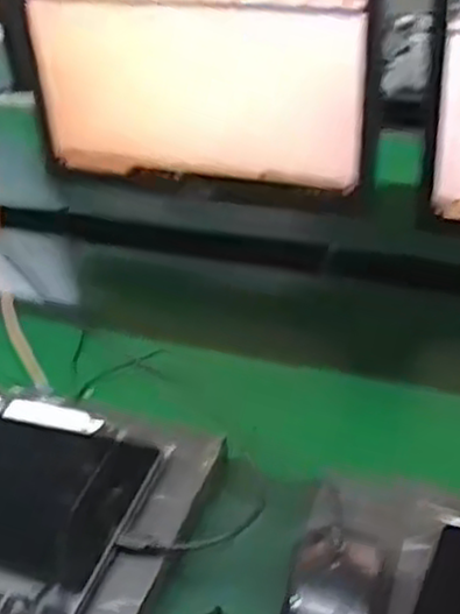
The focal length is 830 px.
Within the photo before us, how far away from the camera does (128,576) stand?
529mm

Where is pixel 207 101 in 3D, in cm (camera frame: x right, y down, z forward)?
(-2.2, -20.2, 87.7)

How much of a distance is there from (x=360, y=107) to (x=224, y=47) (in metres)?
0.14

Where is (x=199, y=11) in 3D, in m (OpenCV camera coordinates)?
(-0.027, -0.269, 0.819)

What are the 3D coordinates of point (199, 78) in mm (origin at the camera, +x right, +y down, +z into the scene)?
(-29, -221, 865)

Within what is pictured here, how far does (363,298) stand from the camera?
0.91 metres

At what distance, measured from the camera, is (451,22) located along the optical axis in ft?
2.33

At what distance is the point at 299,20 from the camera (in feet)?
2.57

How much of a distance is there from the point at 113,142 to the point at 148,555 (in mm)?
519

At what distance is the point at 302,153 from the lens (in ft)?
2.79

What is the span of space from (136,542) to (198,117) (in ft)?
1.63

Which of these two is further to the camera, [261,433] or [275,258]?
[275,258]

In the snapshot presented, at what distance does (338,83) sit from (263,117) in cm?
8.9

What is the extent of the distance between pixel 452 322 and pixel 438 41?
0.929ft

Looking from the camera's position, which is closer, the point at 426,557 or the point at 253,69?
the point at 426,557

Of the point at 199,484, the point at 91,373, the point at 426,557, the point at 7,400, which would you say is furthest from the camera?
the point at 91,373

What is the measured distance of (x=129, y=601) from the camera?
0.52 metres

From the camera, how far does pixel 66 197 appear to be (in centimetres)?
101.3

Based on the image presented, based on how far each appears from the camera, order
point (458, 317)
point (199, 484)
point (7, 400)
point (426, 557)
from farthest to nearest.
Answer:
point (458, 317) > point (7, 400) > point (199, 484) > point (426, 557)

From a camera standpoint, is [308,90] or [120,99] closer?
[308,90]

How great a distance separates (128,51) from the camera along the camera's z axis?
87.4 centimetres

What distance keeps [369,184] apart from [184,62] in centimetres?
21.8

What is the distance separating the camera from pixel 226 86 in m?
0.86
